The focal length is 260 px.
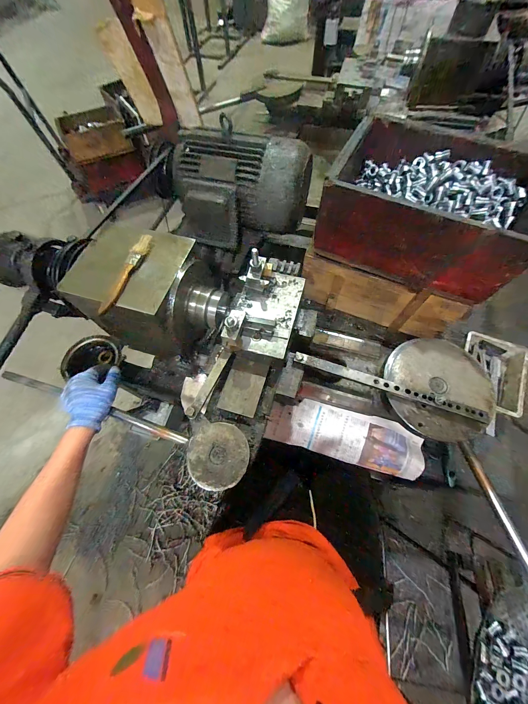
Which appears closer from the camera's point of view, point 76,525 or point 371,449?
point 371,449

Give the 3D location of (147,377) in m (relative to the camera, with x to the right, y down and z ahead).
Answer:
(-0.297, 0.064, 0.671)

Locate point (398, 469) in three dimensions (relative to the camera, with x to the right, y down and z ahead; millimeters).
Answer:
(277, 241, 541)

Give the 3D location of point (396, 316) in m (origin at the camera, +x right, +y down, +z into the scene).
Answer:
(0.315, -0.085, 0.626)

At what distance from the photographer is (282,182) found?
56.2 cm

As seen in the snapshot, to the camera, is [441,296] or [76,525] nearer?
[441,296]

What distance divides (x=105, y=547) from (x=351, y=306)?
1.35 m

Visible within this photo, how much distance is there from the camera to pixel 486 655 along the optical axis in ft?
1.51

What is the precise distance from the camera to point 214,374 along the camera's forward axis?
0.46 meters

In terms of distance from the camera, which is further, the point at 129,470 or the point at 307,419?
the point at 129,470

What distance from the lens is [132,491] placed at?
118.8cm

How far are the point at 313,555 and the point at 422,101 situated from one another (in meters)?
1.33

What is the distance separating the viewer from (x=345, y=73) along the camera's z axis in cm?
87.4

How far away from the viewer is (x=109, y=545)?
1.10 m

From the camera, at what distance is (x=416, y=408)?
46.1 cm

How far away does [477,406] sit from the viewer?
0.45 metres

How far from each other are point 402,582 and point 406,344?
108.6 cm

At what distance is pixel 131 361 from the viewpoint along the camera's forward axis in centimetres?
64.6

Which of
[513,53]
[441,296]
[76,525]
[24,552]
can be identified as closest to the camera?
[24,552]

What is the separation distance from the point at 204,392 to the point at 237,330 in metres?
0.12

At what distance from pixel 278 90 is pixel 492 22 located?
648 millimetres

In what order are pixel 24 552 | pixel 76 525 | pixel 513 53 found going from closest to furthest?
pixel 24 552, pixel 513 53, pixel 76 525

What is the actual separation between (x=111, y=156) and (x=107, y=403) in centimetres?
132.5
